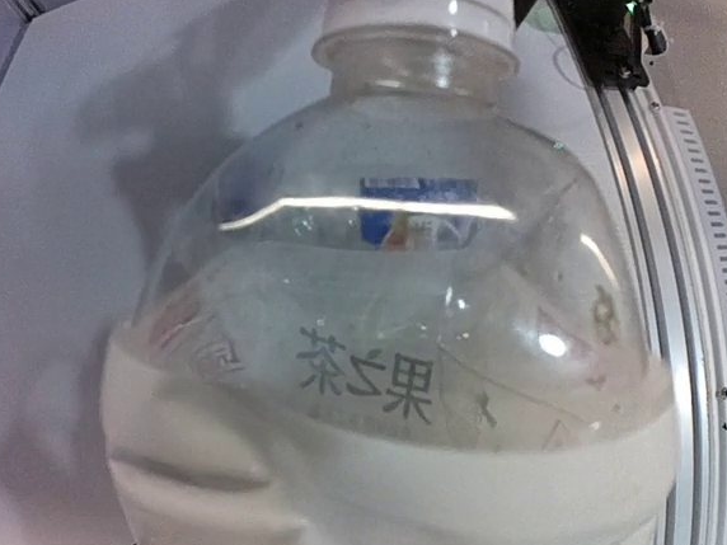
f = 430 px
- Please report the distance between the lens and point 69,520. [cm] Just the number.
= 26.4
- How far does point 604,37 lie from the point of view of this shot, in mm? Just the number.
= 350
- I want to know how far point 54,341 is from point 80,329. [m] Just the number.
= 0.033
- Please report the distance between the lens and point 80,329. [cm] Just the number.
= 30.8
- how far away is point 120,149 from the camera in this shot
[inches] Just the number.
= 13.9
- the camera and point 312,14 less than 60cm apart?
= yes
